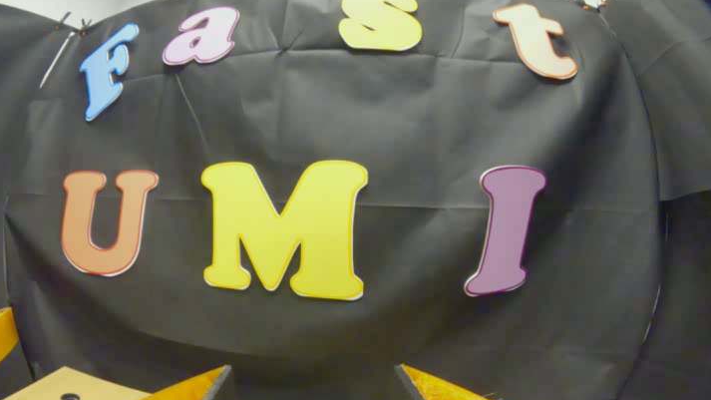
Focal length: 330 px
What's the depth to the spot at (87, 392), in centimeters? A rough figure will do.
Estimated at 43 centimeters.
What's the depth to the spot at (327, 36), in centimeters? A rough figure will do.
Estimated at 75 centimeters.
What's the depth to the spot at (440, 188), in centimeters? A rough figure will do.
Estimated at 67 centimeters.
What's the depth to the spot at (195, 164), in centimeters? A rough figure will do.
Estimated at 68 centimeters.
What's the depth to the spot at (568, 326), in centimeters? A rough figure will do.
Estimated at 59 centimeters.
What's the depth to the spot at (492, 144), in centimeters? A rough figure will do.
Estimated at 68 centimeters.
